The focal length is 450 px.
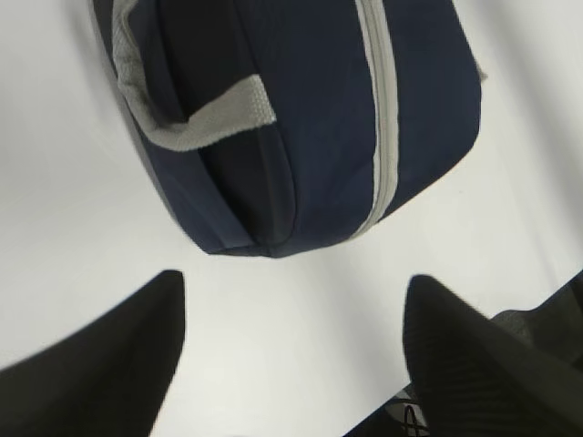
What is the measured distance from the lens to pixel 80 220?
34.5 centimetres

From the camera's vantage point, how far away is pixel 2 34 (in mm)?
334

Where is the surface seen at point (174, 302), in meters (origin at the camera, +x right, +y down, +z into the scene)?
(-0.028, 0.023, 0.106)

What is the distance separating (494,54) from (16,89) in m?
0.472

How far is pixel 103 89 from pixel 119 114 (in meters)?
0.022

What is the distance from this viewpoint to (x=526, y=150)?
0.516 m

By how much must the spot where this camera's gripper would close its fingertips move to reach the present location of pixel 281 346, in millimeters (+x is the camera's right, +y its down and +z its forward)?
(-11, 94, 276)

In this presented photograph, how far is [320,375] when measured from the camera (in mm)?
408

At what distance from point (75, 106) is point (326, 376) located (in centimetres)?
31.2

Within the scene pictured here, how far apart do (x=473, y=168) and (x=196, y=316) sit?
1.068 ft

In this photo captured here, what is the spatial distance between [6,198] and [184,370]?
187 millimetres

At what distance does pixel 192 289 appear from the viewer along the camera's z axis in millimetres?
373

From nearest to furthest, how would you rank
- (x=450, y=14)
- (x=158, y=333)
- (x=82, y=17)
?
(x=158, y=333)
(x=450, y=14)
(x=82, y=17)

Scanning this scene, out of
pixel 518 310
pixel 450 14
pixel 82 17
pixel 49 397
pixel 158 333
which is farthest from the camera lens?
pixel 518 310

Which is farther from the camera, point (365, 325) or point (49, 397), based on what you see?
point (365, 325)

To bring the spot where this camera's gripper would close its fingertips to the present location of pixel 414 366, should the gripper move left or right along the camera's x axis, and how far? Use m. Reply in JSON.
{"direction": "right", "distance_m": 0.028}

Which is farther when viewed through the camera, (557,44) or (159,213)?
(557,44)

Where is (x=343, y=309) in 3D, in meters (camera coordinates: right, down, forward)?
(0.049, 0.100, 0.421)

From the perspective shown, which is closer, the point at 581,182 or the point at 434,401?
the point at 434,401

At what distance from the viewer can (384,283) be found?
439 mm

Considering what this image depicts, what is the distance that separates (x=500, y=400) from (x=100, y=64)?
36.9 cm

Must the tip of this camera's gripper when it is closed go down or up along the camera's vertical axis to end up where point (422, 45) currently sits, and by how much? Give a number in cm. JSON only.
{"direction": "up", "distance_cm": 11.3}

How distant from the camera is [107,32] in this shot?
0.360 metres

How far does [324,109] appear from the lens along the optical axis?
203mm

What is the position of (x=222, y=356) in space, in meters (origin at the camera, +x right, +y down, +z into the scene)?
(-0.058, 0.128, 0.378)

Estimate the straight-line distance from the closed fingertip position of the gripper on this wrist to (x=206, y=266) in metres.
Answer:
0.269

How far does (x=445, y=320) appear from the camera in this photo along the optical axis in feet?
0.305
